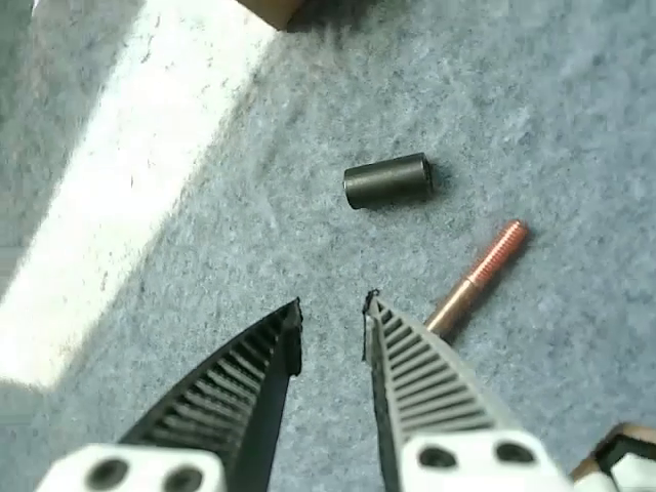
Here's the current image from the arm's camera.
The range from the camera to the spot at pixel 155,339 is 10.0 inches.
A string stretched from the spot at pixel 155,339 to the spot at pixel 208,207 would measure 3.2 inches.
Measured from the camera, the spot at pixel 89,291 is 10.5 inches away.
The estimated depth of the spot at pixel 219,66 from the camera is 8.9 inches.
